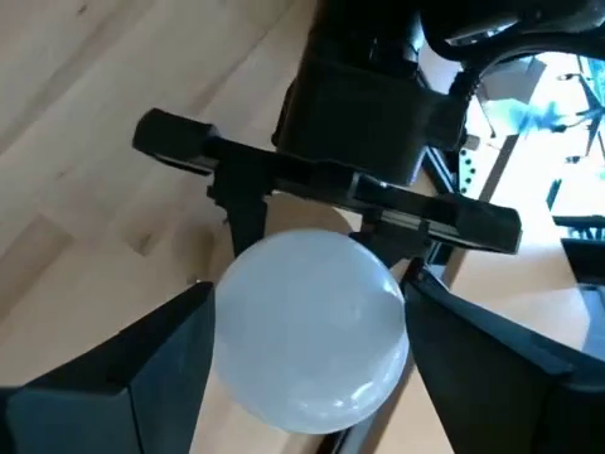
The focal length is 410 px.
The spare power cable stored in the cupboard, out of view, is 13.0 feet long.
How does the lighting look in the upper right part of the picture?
It is very bright and overexposed there, with a bluish glare.
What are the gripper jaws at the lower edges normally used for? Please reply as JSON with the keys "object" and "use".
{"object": "gripper jaws", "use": "grasping and holding objects"}
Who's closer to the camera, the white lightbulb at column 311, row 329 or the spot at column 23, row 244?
The white lightbulb at column 311, row 329
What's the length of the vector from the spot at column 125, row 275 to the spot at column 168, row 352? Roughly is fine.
29 cm
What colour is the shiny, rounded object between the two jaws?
White
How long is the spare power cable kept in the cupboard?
The spare power cable is 13.0 feet long.
